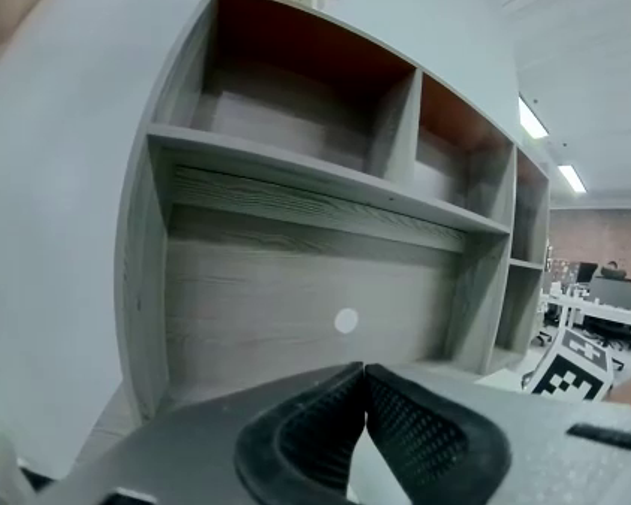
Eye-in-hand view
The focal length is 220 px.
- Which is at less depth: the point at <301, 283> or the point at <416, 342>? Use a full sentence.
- In this photo, of the point at <301, 283> and the point at <416, 342>, the one closer to the camera is the point at <301, 283>.
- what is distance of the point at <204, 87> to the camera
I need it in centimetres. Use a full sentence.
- From the viewpoint of this photo, the point at <204, 87> is 30.5 cm away.
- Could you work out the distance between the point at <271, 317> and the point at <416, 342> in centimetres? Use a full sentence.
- A straight line from the point at <271, 317> to the point at <416, 342> would be 34.5 cm long.
